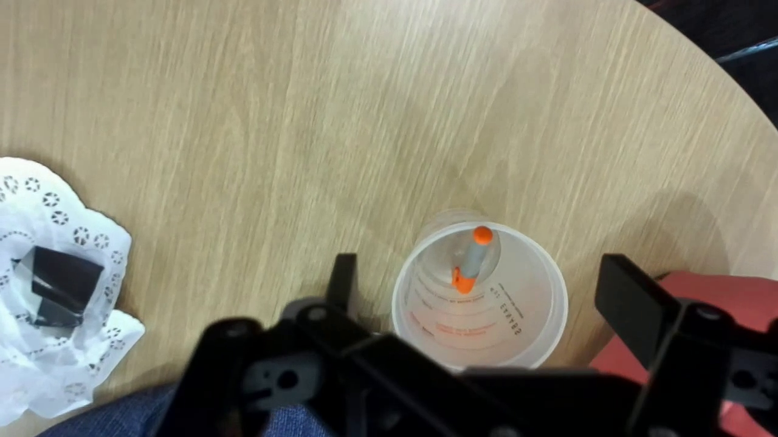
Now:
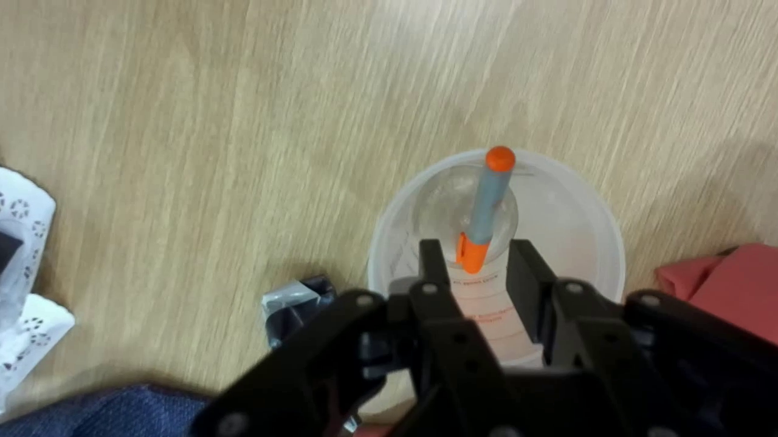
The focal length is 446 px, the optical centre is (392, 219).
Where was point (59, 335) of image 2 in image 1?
[132, 341]
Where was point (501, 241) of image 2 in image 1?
[485, 270]
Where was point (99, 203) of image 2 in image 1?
[166, 236]
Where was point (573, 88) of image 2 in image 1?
[543, 150]
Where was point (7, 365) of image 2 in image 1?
[92, 365]
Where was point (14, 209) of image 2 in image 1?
[97, 241]
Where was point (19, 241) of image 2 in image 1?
[101, 267]
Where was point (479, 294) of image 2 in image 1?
[469, 311]
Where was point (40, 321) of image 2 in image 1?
[118, 331]
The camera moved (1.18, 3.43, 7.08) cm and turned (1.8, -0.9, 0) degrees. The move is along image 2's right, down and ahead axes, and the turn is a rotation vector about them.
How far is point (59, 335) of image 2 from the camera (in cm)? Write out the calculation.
Match in image 1: (132, 341)
Lens distortion: small
With the camera's turn undone = (132, 341) rotated by (-1.8, 0.9, 0) degrees = (139, 355)
Parallax in x = 139 − 59 = 80 px
Pixels from centre = 139 − 392 = -253 px
Depth = (focal length × move right − pixels from centre × move ahead) / parallax = (446 × 1.18 − (-253) × 7.08) / 80 = (526.28 − (-1791.24)) / 80 = 2317.52 / 80 = 29.0 cm
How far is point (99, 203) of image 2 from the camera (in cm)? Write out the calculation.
Match in image 1: (166, 236)
Lens distortion: small
With the camera's turn undone = (166, 236) rotated by (-1.8, 0.9, 0) degrees = (174, 250)
Parallax in x = 174 − 99 = 75 px
Pixels from centre = 174 − 392 = -218 px
Depth = (focal length × move right − pixels from centre × move ahead) / parallax = (446 × 1.18 − (-218) × 7.08) / 75 = (526.28 − (-1543.44)) / 75 = 2069.72 / 75 = 27.6 cm
